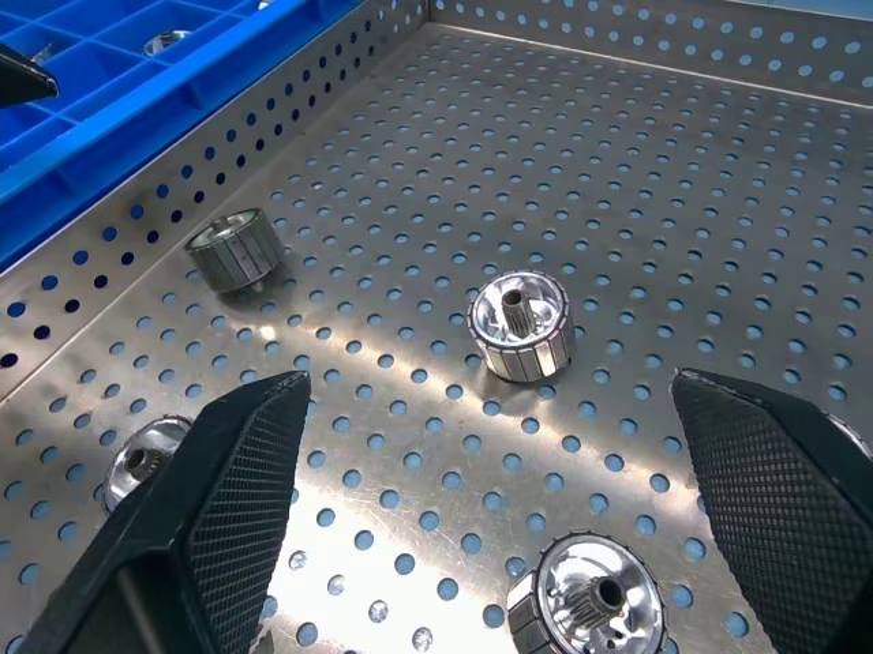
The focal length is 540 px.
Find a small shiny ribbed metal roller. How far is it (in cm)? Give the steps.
Position in the image: (238, 248)
Endpoints: (199, 268), (273, 231)
Size in pixels = sqrt((273 - 199)^2 + (268 - 231)^2) = 83 px
Actual size: about 3.7 cm
Distance from the camera = focal length * actual size / size in pixels = 540 * 3.7 / 83 = 24.1 cm
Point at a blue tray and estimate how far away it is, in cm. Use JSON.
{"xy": [126, 102], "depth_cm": 25.5}
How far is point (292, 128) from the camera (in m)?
0.330
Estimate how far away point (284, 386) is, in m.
0.092
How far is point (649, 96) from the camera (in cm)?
33.1
